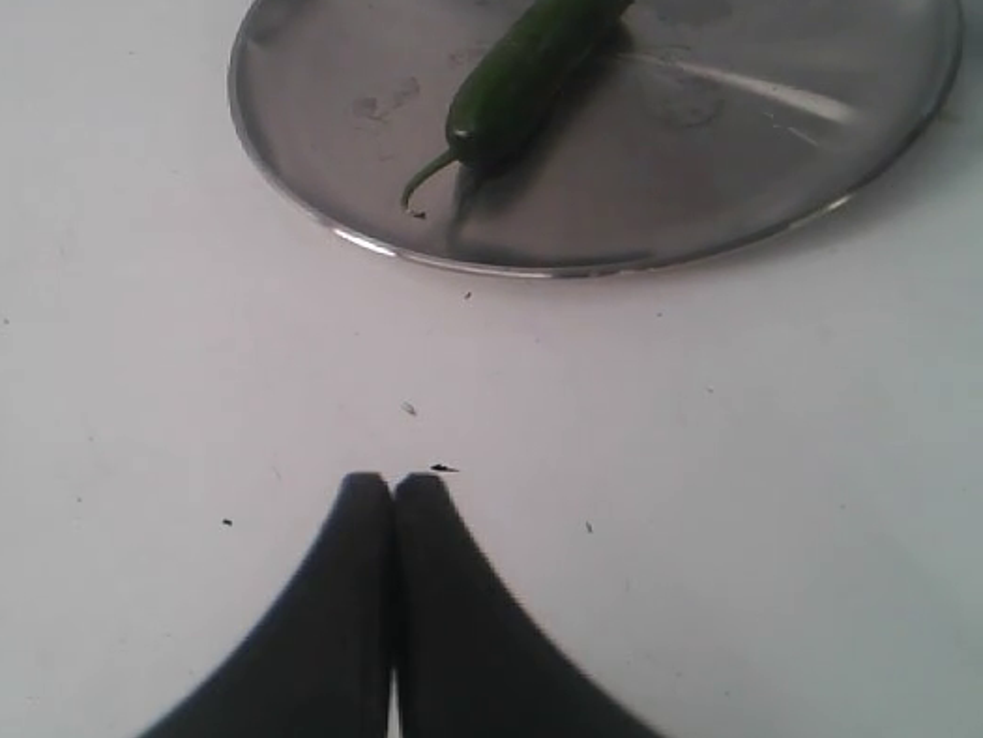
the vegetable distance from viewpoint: 32cm
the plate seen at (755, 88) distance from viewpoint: 33cm
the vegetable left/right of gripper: right
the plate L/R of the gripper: right
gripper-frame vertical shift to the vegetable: 2cm up
